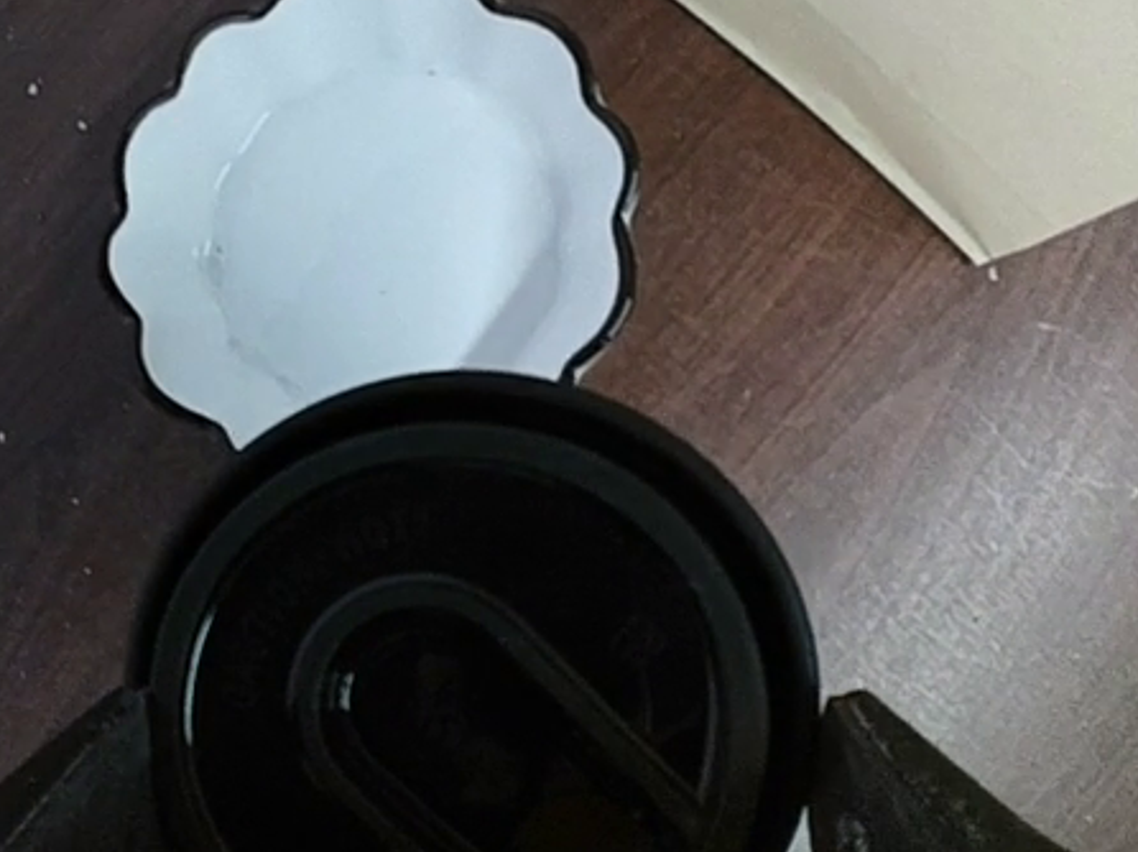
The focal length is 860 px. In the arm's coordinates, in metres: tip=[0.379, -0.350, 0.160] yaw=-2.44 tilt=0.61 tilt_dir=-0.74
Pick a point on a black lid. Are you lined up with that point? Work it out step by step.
Black lid: at (486, 639)
Where the gripper would land if lowered vertically: (491, 751)
Offset right in the image ≈ -0.001 m
Offset up in the image ≈ 0.015 m
Image right, in the arm's axes = (cos(yaw), sin(yaw)) = (cos(-2.44), sin(-2.44)) = (-0.764, -0.645)
Image up, in the arm's axes = (-sin(yaw), cos(yaw)) = (0.645, -0.764)
Move = offset right × image right + offset up × image up = -0.001 × (-0.764, -0.645) + 0.015 × (0.645, -0.764) = (0.010, -0.011) m
Goal = tip + move = (0.379, -0.350) + (0.010, -0.011) = (0.389, -0.361) m
Distance to move = √(0.010² + (-0.011)²) = 0.015 m
Lined up (within 0.02 m)? 0.015 < 0.02, so yes
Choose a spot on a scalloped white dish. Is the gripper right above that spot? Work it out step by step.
Scalloped white dish: at (384, 177)
Where the gripper would land if lowered vertically: (491, 751)
Offset right in the image ≈ -0.043 m
Offset up in the image ≈ 0.116 m
Image right, in the arm's axes = (cos(yaw), sin(yaw)) = (cos(-2.44), sin(-2.44)) = (-0.764, -0.645)
Image up, in the arm's axes = (-sin(yaw), cos(yaw)) = (0.645, -0.764)
Move = offset right × image right + offset up × image up = -0.043 × (-0.764, -0.645) + 0.116 × (0.645, -0.764) = (0.108, -0.061) m
Goal = tip + move = (0.379, -0.350) + (0.108, -0.061) = (0.487, -0.411) m
Distance to move = √(0.108² + (-0.061)²) = 0.124 m
Lined up (within 0.02 m)? 0.124 ≥ 0.02, so no
